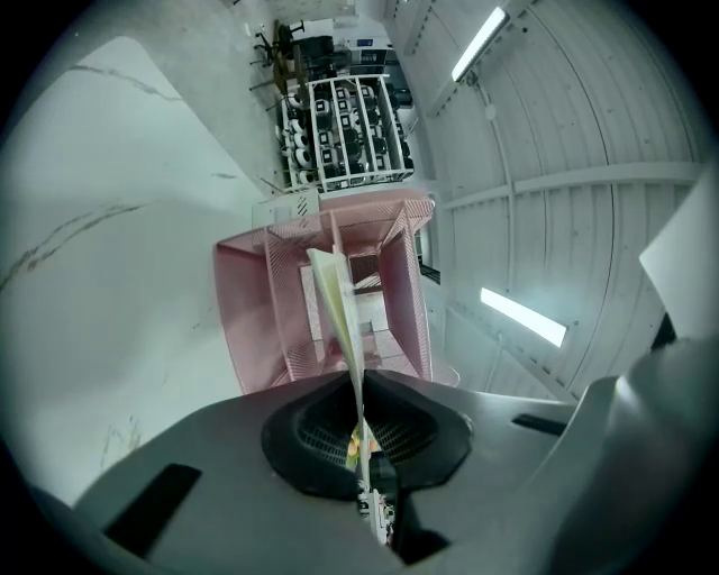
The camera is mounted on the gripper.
pixel of the desk organizer	<252, 303>
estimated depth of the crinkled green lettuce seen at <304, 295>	Can't see any crinkled green lettuce.
can position in the image	Not in frame.
